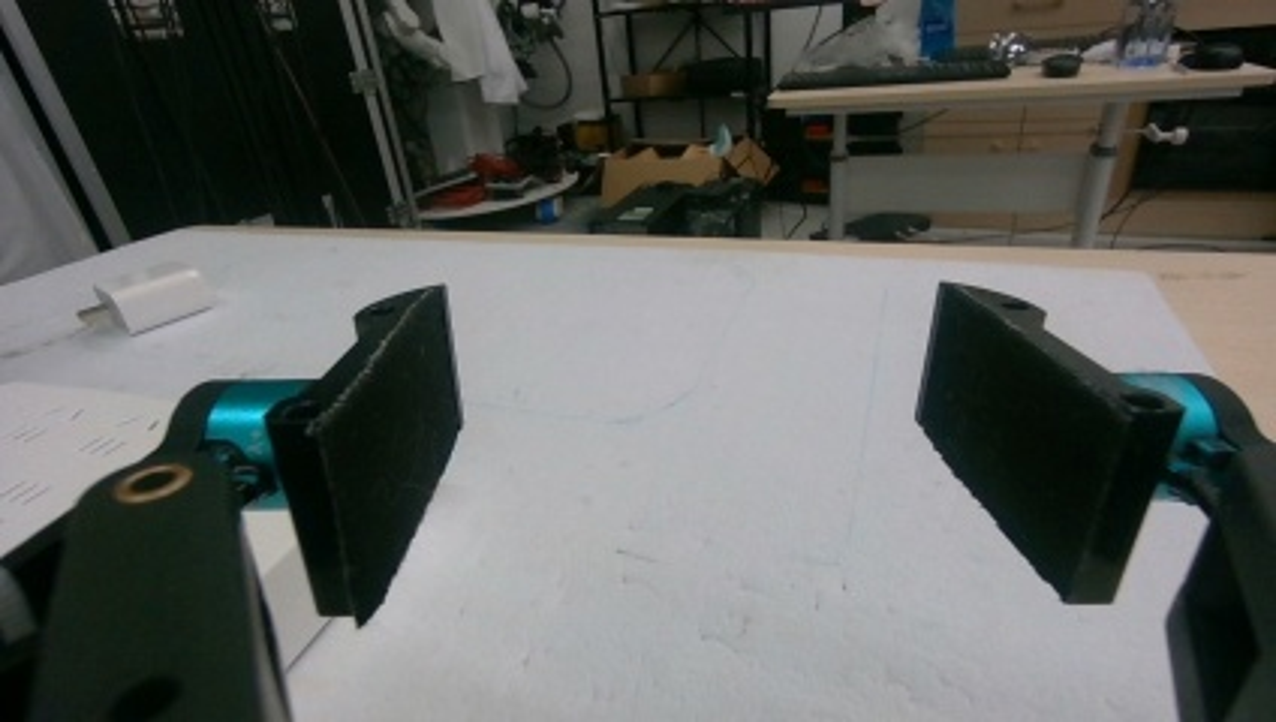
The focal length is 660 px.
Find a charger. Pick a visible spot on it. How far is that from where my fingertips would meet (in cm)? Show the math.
Where the fingertips would meet: at (689, 398), depth ≈ 11.2 cm
Charger: at (161, 293), depth ≈ 40.5 cm
Forward = object depth − fingertip depth = 40.5 − 11.2 = 29.3 cm
Right of the fingertips ≈ -30.7 cm
Down from the fingertips ≈ -4.8 cm
Straight-line distance = √(forward² + right² + down²) = √(29.3² + (-30.7)² + (-4.8)²) = 42.7 cm
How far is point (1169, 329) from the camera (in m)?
0.284
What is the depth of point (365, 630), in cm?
18.2
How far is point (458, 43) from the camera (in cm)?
260.0
